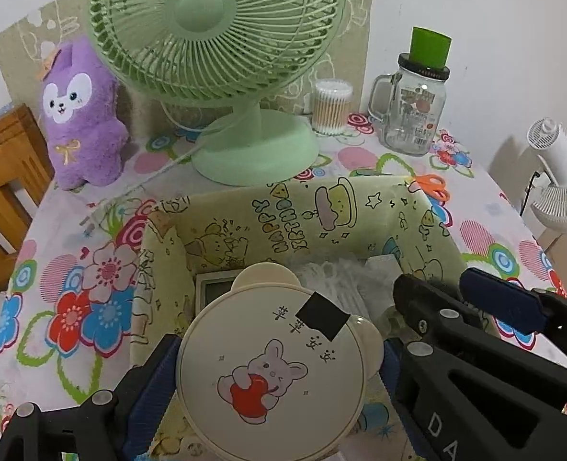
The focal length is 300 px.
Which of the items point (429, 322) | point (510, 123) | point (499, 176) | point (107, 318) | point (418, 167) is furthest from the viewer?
point (499, 176)

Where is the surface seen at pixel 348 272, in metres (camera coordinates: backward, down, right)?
(-0.238, 0.035, 0.054)

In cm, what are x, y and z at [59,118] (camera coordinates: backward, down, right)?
(-28.6, -15.9, -29.5)

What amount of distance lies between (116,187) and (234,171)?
173 millimetres

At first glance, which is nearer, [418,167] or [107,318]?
[107,318]

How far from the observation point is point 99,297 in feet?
0.81

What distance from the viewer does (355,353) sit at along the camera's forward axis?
0.10m

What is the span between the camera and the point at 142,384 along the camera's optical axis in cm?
7.4

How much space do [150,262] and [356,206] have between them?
15.0 cm

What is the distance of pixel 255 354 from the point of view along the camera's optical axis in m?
0.10

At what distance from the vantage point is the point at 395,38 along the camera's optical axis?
0.39m

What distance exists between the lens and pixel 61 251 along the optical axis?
0.942ft

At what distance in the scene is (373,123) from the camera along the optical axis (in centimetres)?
46.0

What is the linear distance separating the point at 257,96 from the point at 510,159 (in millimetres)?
787

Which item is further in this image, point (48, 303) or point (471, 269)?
point (48, 303)

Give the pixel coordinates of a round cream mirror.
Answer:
[271, 377]

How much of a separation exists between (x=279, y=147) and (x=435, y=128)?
8.77 inches

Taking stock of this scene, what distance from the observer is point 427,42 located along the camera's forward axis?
0.28 metres
